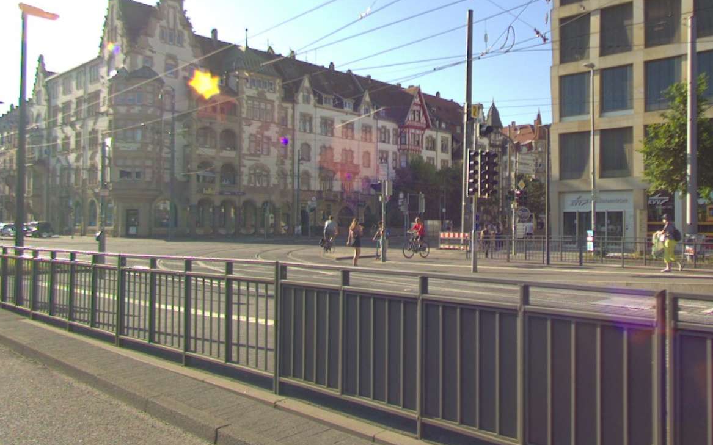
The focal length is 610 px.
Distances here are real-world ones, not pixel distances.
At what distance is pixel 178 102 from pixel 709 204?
51.7 m

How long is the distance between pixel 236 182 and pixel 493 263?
1835 inches

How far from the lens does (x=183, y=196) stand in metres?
64.1

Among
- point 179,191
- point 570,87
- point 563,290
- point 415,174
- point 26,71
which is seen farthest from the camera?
point 415,174

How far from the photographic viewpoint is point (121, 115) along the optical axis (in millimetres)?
60839

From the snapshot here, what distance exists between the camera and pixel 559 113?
38.7 metres

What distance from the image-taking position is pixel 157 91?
62315mm

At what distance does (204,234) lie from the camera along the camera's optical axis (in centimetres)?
6630

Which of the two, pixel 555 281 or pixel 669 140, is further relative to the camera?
pixel 669 140

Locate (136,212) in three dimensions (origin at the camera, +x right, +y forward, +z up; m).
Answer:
(-21.44, 62.07, 1.01)

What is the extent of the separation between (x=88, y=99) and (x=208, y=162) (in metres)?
15.8

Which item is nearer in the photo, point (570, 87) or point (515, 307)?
point (515, 307)

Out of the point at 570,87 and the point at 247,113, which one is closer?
the point at 570,87

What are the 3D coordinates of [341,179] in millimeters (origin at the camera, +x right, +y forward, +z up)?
(-1796, 79368, 5381)

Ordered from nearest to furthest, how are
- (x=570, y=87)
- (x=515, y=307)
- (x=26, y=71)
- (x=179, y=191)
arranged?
1. (x=26, y=71)
2. (x=515, y=307)
3. (x=570, y=87)
4. (x=179, y=191)

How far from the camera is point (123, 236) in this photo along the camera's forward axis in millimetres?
61745

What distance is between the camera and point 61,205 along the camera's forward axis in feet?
243

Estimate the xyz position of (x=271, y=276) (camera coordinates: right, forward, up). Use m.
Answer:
(-2.51, 18.64, -1.57)

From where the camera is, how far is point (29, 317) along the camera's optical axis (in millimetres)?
9237

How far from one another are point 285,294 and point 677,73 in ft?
96.9

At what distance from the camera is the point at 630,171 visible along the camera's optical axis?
35.3 metres

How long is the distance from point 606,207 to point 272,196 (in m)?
41.5

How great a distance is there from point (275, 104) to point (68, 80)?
24.3m
